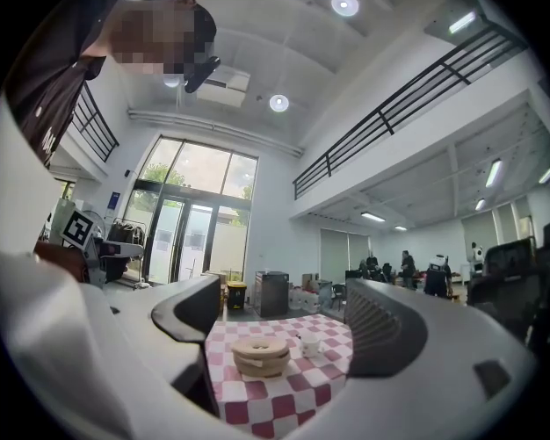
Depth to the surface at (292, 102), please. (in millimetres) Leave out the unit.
3367
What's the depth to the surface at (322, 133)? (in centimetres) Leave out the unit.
327.8
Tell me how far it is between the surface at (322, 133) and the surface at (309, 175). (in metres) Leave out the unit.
1.353
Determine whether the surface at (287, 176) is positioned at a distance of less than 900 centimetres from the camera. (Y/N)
Y
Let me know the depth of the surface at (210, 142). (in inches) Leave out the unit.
146.9
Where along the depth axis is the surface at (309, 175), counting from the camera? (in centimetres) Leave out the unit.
351.7
